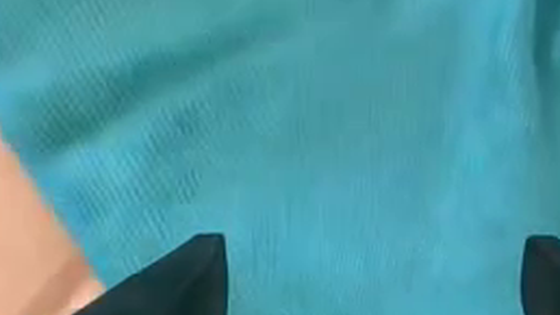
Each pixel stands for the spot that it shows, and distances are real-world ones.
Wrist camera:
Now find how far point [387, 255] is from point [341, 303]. They're about 17 mm apart.
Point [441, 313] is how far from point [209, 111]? Somewhere around 79 mm.
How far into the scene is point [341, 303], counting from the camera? About 181 mm.
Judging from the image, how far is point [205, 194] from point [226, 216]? I get 8 mm.
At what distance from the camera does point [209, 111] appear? The camera is 183 mm from point [209, 111].
